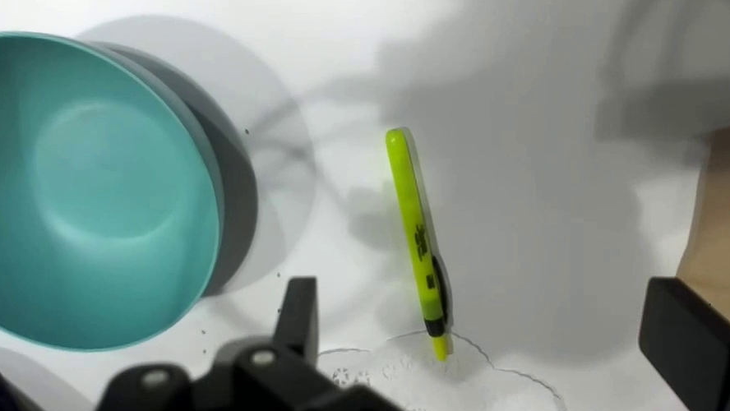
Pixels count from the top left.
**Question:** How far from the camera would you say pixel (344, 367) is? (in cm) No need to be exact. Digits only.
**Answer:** 42

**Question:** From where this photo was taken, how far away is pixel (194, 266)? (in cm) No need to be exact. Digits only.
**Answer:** 34

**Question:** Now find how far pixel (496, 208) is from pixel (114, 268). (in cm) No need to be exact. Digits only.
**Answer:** 24

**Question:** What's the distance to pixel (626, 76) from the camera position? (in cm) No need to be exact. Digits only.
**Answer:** 34

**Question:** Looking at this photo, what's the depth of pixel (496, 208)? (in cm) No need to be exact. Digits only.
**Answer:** 37

